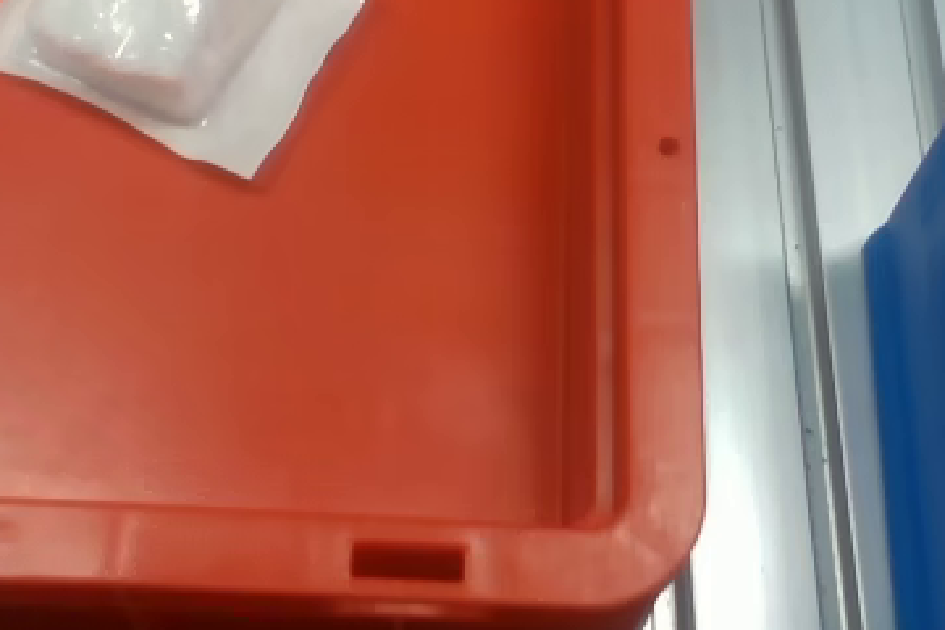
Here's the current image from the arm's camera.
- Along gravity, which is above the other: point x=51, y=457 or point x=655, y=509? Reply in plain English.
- It's point x=655, y=509.
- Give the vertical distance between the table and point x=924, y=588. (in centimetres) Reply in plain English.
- Its height is 1.5 centimetres.
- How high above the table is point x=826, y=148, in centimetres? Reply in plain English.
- It's 0.0 centimetres up.
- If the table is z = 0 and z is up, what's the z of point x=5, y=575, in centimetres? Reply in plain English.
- It's 8.0 centimetres up.
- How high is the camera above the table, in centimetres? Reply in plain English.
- The camera is at 37.3 centimetres.
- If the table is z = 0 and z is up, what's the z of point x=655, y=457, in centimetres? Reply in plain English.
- Its height is 8.0 centimetres.
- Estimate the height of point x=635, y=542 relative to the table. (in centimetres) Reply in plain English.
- It's 8.0 centimetres up.
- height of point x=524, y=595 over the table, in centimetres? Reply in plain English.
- It's 8.1 centimetres up.
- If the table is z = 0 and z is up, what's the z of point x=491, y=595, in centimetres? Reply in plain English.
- It's 8.1 centimetres up.
